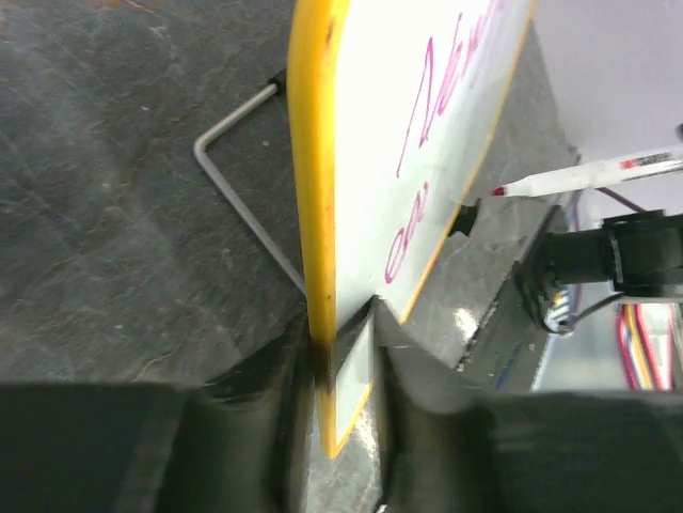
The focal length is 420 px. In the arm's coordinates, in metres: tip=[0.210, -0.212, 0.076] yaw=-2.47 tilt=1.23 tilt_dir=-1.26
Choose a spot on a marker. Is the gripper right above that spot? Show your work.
Marker: pixel (601, 173)
Going straight down, the gripper lands at: (236, 321)
Error right in the picture ≈ 0.059 m
Error up in the picture ≈ 0.048 m
Picture right, in the arm's axes = (cos(yaw), sin(yaw)) = (cos(-2.47), sin(-2.47)) = (-0.783, -0.622)
Picture up, in the arm's axes = (-sin(yaw), cos(yaw)) = (0.622, -0.783)
Move = error right × picture right + error up × picture up = 0.059 × (-0.783, -0.622) + 0.048 × (0.622, -0.783) = (-0.016, -0.074) m
New position = tip + move = (0.210, -0.212) + (-0.016, -0.074) = (0.194, -0.286) m
Length of the move = √((-0.016)² + (-0.074)²) = 0.076 m
Lined up (within 0.02 m)? 0.076 ≥ 0.02, so no
